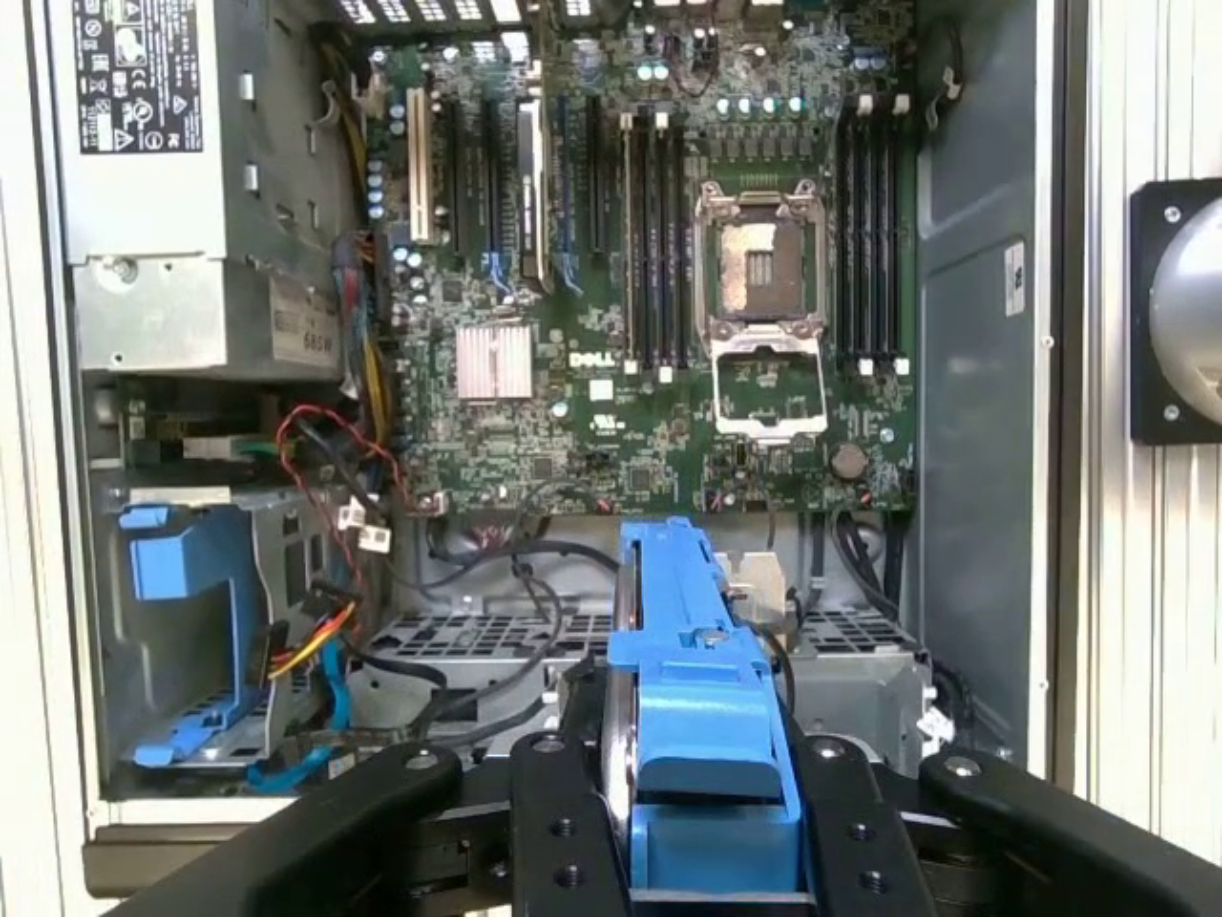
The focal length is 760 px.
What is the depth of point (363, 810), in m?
0.095
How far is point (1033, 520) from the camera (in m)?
0.313
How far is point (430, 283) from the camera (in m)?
0.452
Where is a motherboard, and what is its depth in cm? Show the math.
Position in the image: (642, 220)
Edges: (379, 260), (914, 256)
Size in pixels = √((914 - 379)² + (260 - 256)²) = 535 px
Physical size ≈ 31.6 cm
Depth = focal length × physical size / size in pixels = 760 × 31.6 / 535 = 44.9 cm
